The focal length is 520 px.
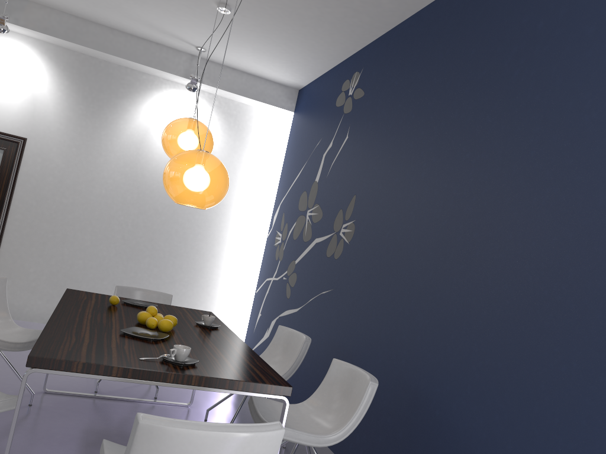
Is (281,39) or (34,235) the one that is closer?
(281,39)

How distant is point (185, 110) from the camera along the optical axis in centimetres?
663

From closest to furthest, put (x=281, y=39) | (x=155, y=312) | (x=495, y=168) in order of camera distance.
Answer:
(x=495, y=168), (x=155, y=312), (x=281, y=39)

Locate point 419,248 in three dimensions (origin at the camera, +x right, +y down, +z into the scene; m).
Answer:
(0.77, 0.14, 3.45)

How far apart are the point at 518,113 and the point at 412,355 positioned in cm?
155

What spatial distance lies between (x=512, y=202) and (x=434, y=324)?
0.87 m

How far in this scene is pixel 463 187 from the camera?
3.16 metres

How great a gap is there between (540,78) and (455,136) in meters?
0.69

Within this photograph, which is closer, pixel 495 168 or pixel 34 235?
pixel 495 168

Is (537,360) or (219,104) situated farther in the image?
(219,104)

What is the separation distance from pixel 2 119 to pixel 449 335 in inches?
215

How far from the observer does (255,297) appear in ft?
21.7

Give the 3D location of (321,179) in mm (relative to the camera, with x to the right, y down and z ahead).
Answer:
(185, -490, 5393)

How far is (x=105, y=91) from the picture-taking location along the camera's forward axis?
6.30m

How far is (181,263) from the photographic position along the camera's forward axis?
6.65 metres

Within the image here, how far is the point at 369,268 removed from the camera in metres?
4.02

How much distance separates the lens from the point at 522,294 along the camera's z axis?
2.54 m

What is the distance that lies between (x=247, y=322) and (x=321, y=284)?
8.04 feet

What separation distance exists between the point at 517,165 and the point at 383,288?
1.37 m

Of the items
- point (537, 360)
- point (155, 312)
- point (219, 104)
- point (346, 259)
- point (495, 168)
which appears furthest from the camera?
point (219, 104)

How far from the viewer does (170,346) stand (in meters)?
2.75

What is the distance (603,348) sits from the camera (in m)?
2.09

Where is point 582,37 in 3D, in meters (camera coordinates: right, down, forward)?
(1.35, -0.92, 2.55)
